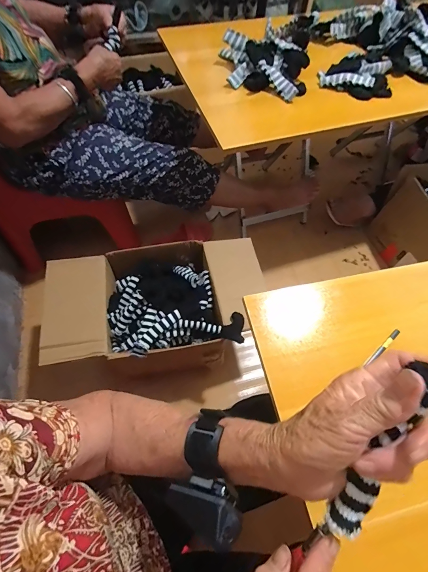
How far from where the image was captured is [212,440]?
0.247 m

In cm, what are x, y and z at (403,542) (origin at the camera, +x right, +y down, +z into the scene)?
(20.5, 27.6, 31.1)

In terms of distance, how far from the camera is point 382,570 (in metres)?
0.300

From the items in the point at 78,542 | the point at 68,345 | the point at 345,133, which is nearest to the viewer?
the point at 78,542

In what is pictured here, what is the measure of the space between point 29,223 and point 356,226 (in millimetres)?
1155

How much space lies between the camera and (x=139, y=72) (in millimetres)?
1211

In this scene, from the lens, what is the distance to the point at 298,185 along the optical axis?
1.056m

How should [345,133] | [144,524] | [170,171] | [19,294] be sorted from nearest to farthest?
[144,524] < [170,171] < [19,294] < [345,133]

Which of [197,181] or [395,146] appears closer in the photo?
[197,181]

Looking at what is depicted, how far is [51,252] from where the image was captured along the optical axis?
0.929 metres

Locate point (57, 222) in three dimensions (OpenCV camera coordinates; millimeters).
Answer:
(-471, -191, 870)

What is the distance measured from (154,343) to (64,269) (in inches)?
12.33

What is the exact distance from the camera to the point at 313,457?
19.4 cm

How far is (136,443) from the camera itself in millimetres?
282

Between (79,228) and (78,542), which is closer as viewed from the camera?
(78,542)

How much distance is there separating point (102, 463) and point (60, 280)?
0.551 meters

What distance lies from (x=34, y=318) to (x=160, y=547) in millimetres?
812

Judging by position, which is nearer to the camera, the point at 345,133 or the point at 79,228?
the point at 79,228

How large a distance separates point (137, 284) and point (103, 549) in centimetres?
58.4

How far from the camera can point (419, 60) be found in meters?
0.774

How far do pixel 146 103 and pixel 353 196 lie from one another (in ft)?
2.729

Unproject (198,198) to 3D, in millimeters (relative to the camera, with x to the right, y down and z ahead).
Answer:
(-51, -278, 924)

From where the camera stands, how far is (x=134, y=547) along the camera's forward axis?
1.000 feet
